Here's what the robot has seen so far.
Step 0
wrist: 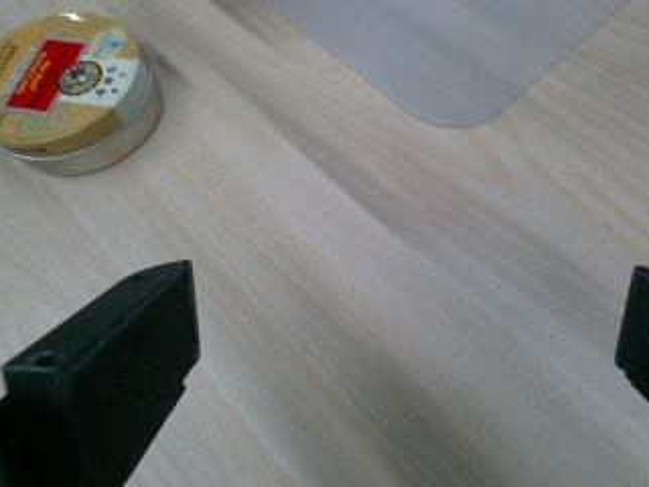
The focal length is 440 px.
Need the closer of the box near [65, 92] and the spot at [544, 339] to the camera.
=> the spot at [544, 339]
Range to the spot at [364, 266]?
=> 16.4 centimeters
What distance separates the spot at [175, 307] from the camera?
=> 8.2 centimeters
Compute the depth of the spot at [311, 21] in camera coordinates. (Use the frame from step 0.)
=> 21.9 centimeters
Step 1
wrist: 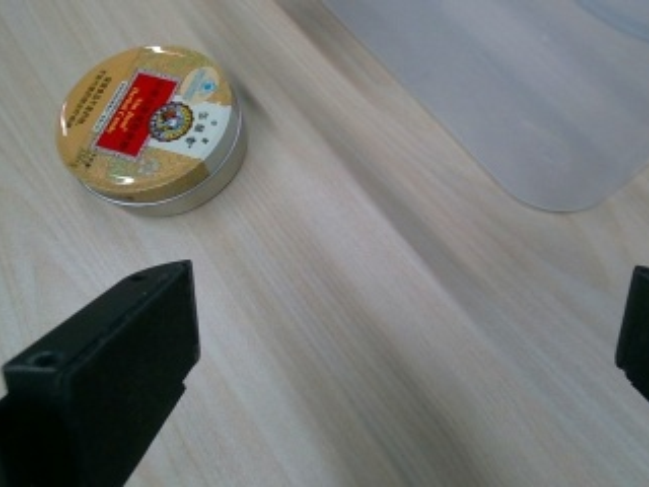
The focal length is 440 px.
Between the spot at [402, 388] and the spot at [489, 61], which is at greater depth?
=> the spot at [489, 61]
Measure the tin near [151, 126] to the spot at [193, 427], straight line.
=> 11.3 centimeters
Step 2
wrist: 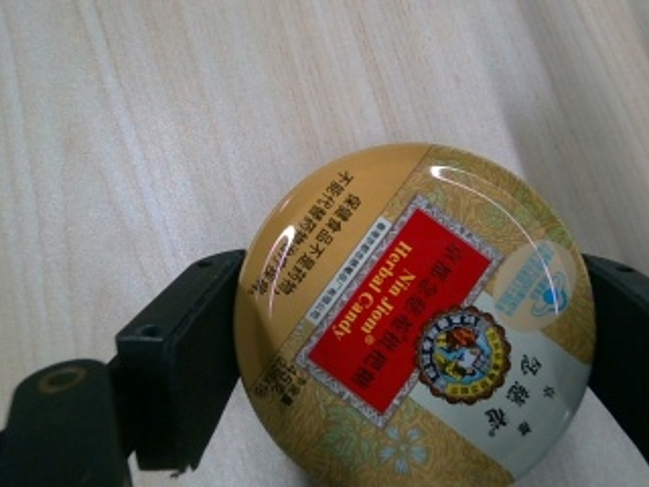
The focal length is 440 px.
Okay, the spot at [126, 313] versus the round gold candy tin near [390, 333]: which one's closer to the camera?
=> the round gold candy tin near [390, 333]
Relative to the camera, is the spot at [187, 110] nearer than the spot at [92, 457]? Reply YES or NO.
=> NO
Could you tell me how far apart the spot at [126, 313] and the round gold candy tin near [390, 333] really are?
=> 6.8 centimeters
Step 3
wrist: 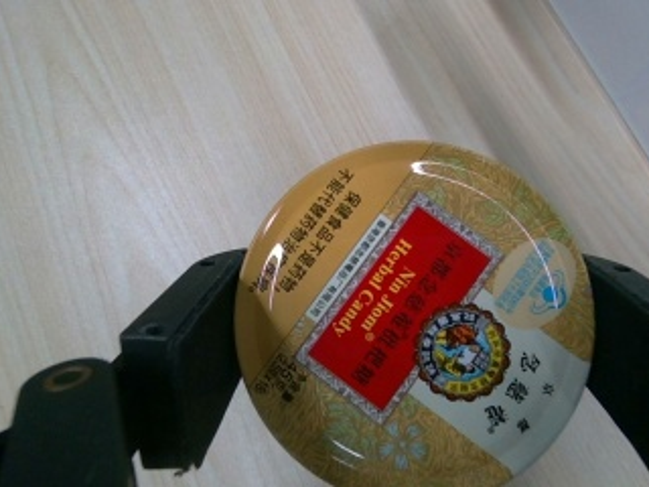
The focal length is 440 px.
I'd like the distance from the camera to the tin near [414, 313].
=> 7.3 centimeters
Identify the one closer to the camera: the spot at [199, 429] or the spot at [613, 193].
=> the spot at [199, 429]
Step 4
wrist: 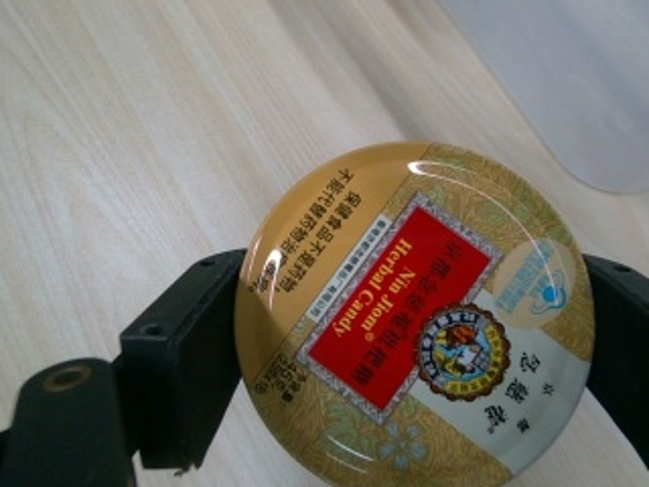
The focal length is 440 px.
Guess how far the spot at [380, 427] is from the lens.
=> 7.1 centimeters
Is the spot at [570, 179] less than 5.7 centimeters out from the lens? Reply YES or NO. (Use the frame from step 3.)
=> NO
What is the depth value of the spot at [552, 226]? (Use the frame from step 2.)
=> 7.9 centimeters
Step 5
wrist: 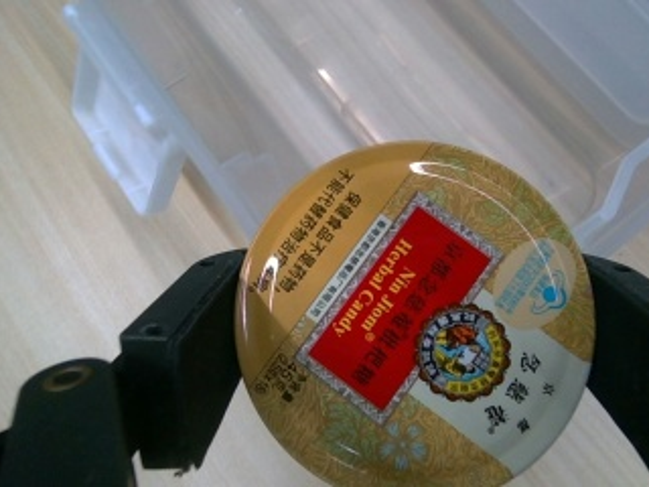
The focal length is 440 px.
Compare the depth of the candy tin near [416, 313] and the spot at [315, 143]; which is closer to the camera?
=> the candy tin near [416, 313]
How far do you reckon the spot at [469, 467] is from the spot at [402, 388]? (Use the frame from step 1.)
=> 3.3 centimeters
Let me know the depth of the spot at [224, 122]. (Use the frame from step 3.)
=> 15.8 centimeters
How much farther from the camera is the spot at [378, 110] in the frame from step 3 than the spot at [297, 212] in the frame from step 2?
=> 6.3 centimeters
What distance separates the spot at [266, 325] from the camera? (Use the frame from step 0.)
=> 15.9 centimeters
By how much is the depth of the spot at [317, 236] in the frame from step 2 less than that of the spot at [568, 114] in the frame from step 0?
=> 9.3 centimeters
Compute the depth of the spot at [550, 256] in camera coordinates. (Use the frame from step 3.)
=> 7.2 centimeters
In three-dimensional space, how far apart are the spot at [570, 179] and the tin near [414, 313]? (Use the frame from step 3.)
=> 10.2 centimeters
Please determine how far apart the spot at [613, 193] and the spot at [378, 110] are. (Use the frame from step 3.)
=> 8.4 centimeters
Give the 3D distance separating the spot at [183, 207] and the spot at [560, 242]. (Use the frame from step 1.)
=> 15.1 centimeters
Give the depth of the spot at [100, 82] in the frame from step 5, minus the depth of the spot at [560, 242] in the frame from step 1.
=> 3.5 centimeters
